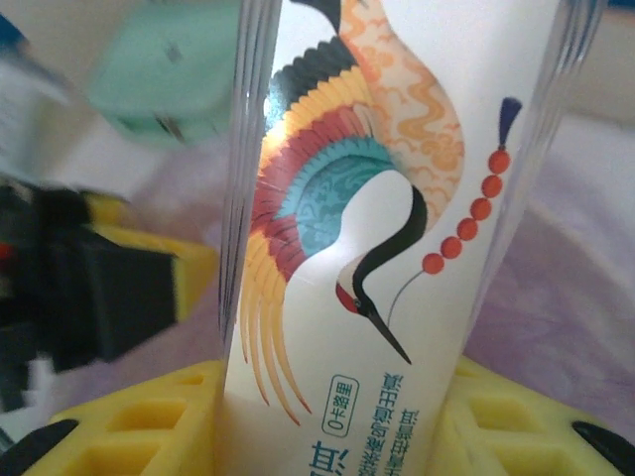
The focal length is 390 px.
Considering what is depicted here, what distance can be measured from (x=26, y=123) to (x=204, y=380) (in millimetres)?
130

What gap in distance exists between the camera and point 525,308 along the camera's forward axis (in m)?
0.418

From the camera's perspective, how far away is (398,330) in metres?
0.065

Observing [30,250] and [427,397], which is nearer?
[427,397]

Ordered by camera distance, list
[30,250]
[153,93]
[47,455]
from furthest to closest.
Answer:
[153,93]
[30,250]
[47,455]

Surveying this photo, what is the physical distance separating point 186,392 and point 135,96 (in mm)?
595

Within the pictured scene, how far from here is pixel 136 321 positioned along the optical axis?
17.4 cm

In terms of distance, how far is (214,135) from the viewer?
0.573 m

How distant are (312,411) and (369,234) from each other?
32 mm

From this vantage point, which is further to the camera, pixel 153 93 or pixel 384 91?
pixel 153 93

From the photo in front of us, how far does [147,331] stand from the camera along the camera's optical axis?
17.9 centimetres

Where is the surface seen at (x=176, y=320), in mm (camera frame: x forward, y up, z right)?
(187, -40, -67)

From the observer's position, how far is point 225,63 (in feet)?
1.780

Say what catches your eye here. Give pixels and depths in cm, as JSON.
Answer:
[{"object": "held bottle", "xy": [357, 198], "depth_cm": 6.4}]

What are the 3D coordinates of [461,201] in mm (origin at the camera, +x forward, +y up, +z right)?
(63, 6, 24)

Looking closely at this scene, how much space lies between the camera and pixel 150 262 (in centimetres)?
16.8

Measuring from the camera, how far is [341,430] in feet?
0.220

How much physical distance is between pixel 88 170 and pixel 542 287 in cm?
69.2
